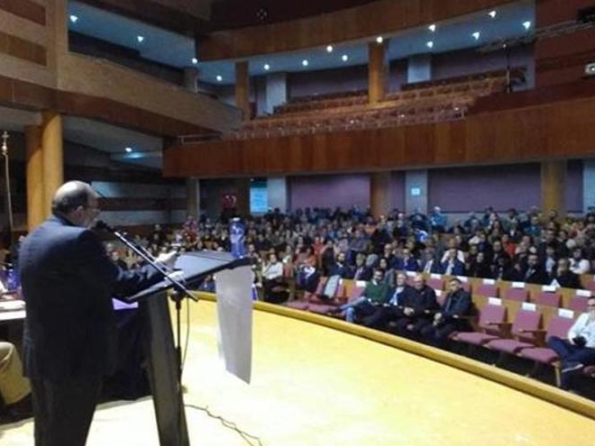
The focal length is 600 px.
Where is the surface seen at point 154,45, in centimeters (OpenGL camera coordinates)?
(-374, 465, -1578)

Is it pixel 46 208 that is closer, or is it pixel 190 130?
pixel 46 208

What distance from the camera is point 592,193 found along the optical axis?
11.9m

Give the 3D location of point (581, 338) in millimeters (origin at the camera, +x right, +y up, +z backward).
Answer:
(1922, -780, -4052)

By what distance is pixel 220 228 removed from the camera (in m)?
11.4

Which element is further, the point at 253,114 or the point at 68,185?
the point at 253,114

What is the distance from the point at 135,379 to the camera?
2.98 m

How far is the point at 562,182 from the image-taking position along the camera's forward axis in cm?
1040

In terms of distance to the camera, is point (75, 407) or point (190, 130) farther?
point (190, 130)

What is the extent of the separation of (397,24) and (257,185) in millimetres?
6703

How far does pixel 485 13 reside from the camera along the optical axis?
37.9 ft

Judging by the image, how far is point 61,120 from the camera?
11001mm

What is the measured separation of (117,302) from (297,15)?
1298 centimetres

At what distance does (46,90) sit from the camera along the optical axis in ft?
33.5

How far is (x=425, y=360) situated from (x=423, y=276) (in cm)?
247

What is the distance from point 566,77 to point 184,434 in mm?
10572

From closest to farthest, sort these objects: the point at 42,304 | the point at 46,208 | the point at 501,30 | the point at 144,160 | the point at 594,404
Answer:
the point at 42,304 < the point at 594,404 < the point at 46,208 < the point at 501,30 < the point at 144,160

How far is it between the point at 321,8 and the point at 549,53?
568 centimetres

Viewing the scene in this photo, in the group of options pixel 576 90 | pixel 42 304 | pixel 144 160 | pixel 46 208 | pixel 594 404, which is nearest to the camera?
pixel 42 304

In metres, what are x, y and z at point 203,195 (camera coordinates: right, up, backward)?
(-2.84, 0.82, -18.16)

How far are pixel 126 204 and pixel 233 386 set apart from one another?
41.9 ft

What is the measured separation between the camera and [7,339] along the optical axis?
291 cm

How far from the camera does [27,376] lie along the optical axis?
5.86ft
